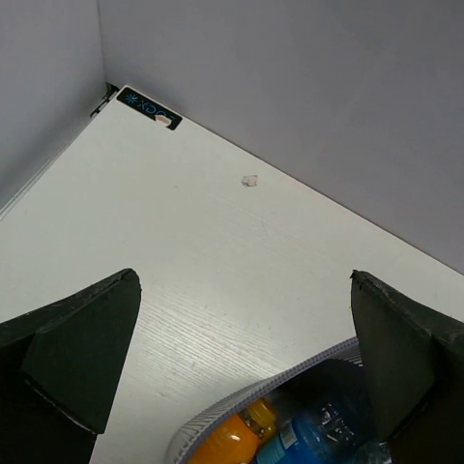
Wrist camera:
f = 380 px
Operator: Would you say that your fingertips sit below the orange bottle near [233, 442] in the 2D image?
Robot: No
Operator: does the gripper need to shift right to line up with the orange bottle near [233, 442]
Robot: No
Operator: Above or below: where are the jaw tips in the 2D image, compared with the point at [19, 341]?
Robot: Above
